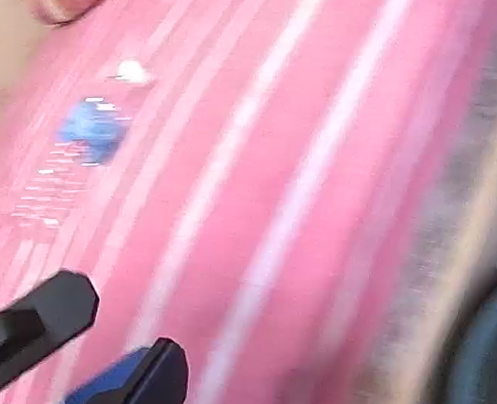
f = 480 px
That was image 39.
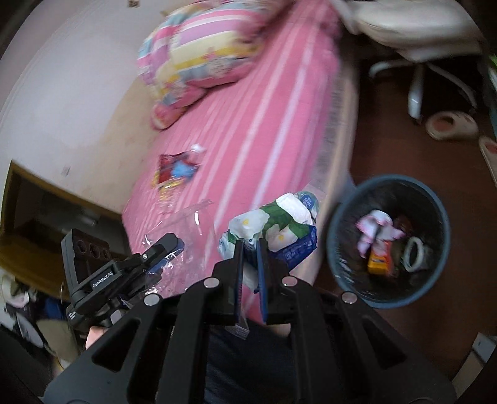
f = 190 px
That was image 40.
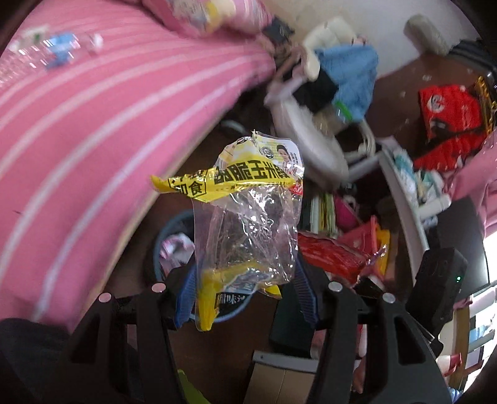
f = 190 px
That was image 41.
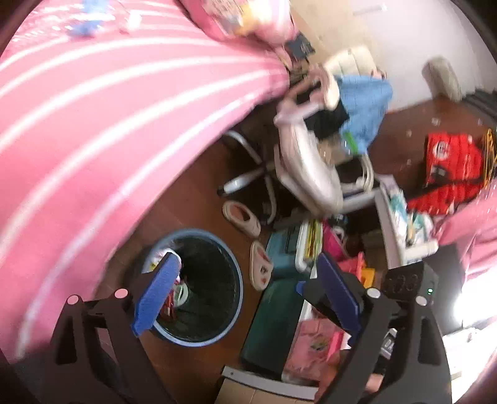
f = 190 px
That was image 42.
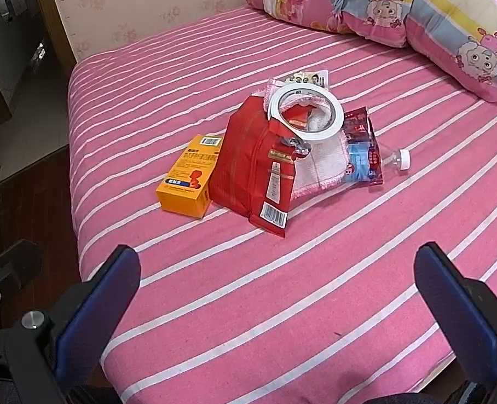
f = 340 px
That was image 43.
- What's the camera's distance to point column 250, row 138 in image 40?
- 0.419 metres
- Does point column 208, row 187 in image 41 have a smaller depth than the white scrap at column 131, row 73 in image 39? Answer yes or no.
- Yes
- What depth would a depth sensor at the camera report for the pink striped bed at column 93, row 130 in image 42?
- 0.133 metres
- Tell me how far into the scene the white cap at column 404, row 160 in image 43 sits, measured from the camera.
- 0.471 metres
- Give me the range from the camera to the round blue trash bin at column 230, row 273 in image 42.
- 0.490 metres
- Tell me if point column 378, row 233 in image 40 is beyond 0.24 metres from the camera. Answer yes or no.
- Yes
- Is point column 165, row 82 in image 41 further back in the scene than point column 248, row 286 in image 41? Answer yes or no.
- Yes
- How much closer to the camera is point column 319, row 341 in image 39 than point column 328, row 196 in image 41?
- 0.643 metres
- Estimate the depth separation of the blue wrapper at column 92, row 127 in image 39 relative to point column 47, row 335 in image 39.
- 0.333 metres
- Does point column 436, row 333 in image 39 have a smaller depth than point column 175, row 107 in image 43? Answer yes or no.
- Yes
